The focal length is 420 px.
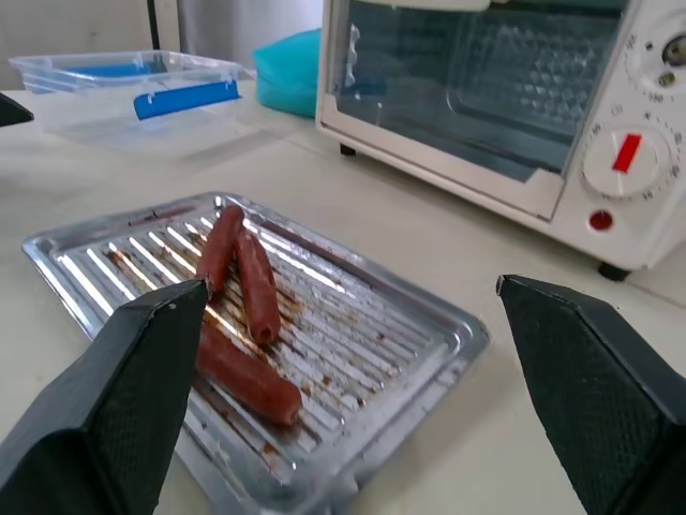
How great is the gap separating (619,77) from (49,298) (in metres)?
0.345

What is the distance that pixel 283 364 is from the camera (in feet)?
0.644

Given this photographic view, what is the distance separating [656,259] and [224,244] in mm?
277

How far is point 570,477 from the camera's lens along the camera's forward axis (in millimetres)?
72

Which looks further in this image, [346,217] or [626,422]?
[346,217]

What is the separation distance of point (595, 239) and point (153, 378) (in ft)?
0.941

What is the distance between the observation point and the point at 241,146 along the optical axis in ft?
1.563

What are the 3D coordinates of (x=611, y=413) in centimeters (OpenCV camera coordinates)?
(4.1, 2.4, 6.2)

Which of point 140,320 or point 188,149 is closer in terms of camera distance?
point 140,320

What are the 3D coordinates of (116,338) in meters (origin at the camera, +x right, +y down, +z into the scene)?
(-0.035, 0.013, 0.066)

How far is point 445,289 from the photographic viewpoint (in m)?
0.257

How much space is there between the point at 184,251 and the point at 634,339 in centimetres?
25.6

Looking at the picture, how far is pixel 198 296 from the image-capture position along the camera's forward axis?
92mm

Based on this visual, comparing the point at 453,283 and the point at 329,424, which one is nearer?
the point at 329,424

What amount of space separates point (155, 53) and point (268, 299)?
20.10 inches

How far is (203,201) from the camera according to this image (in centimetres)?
32.9

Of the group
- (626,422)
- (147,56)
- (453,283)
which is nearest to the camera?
(626,422)

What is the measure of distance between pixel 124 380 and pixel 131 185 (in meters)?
0.351

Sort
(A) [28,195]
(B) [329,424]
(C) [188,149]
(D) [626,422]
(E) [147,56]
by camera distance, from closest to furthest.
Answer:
(D) [626,422]
(B) [329,424]
(A) [28,195]
(C) [188,149]
(E) [147,56]

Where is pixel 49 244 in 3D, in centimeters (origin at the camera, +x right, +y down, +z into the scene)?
(-17.9, -0.7, 26.2)

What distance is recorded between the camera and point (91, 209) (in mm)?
326

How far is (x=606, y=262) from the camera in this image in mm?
279

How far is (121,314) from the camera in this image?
0.233 ft
